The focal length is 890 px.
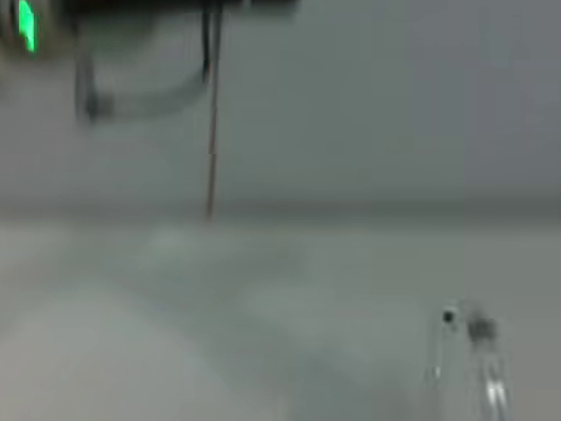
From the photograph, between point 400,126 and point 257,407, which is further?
point 400,126

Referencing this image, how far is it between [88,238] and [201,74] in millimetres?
165

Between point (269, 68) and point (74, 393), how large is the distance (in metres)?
0.322

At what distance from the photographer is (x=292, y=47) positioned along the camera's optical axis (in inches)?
29.26

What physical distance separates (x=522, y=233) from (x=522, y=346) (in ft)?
0.584

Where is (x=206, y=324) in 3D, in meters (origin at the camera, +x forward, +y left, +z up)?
(0.644, 0.054, -0.083)

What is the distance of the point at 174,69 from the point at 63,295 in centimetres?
20.8

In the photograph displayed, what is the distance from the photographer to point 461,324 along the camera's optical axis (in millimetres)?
678

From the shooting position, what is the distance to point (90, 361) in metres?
0.598

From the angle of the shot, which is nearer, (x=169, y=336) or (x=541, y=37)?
(x=169, y=336)

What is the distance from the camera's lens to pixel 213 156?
785mm

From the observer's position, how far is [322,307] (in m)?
0.680

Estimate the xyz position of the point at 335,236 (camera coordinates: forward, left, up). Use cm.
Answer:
(77.1, -4.8, -2.3)

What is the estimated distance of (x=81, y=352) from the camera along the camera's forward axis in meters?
0.605

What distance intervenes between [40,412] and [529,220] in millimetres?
503

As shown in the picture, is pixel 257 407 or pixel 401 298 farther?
pixel 401 298

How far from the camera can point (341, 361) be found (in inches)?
24.56

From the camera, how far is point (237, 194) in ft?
2.644

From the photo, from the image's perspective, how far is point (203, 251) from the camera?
0.732 metres

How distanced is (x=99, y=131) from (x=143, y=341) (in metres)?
0.213

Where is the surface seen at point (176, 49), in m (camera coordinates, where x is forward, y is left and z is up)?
(0.728, 0.084, 0.132)
